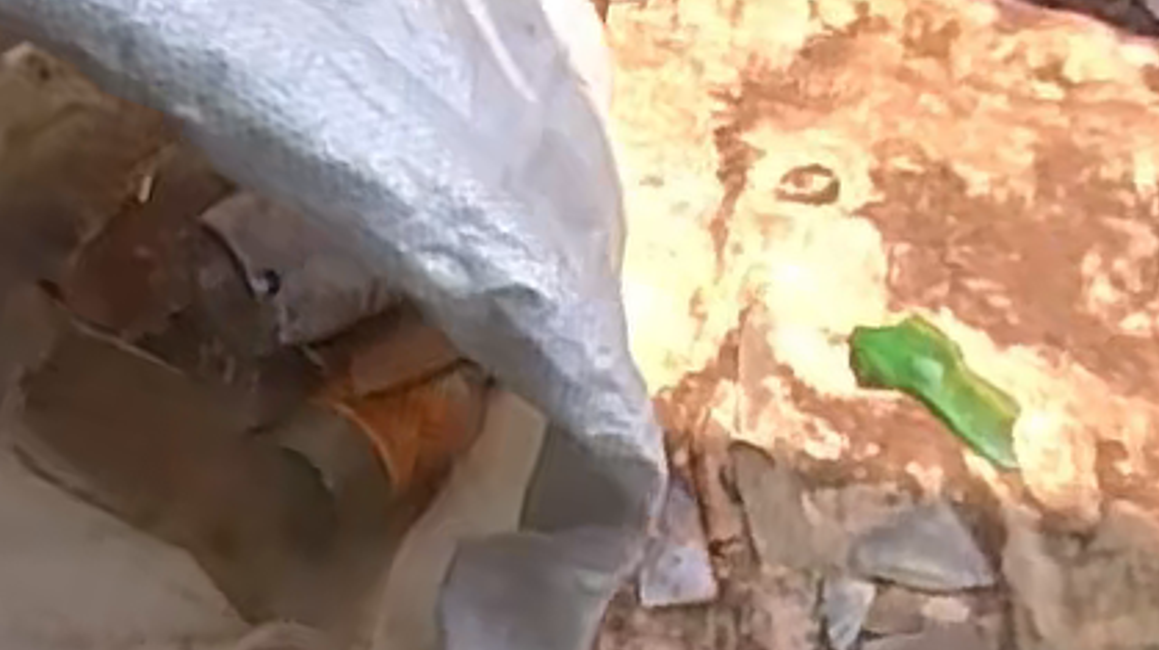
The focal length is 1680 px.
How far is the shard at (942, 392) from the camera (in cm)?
70.4
